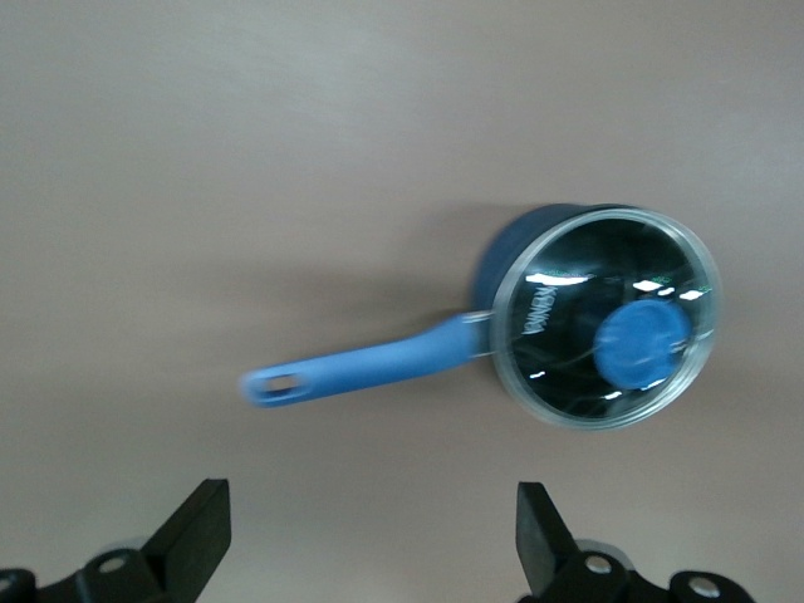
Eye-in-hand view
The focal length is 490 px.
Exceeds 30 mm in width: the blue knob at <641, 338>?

Yes.

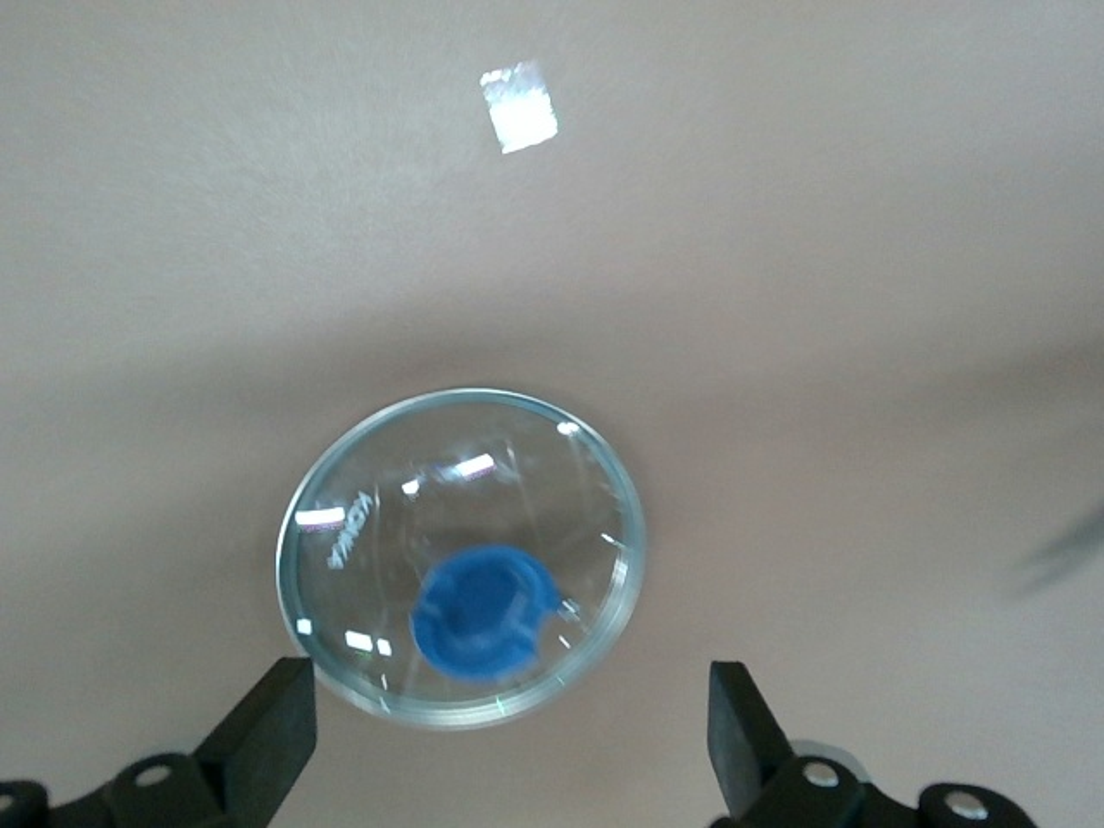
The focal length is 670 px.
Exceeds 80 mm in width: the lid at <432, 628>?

Yes.

